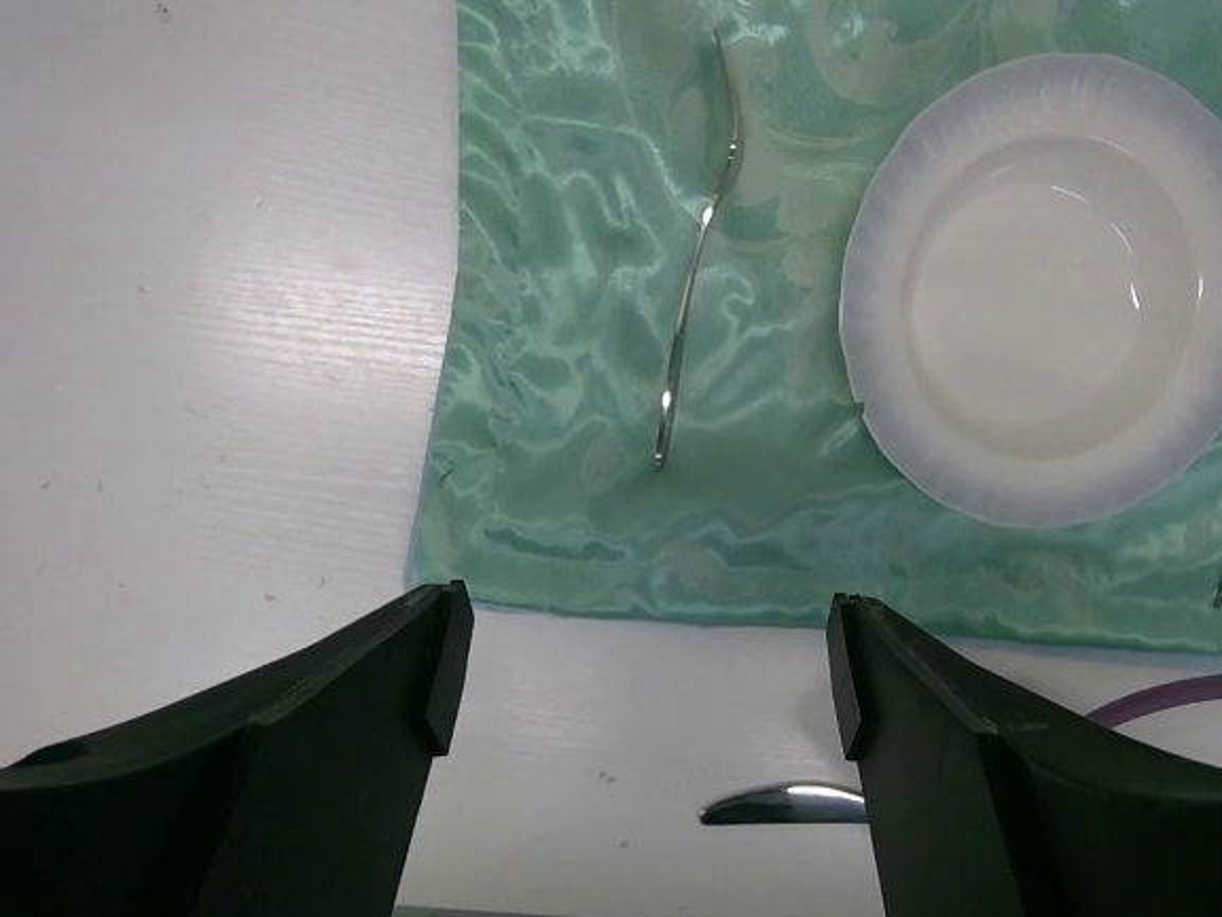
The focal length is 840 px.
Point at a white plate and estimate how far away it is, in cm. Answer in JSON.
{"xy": [1055, 270], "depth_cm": 39.8}
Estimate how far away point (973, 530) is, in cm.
41.6
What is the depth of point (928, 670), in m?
0.10
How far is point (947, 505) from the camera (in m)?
0.39
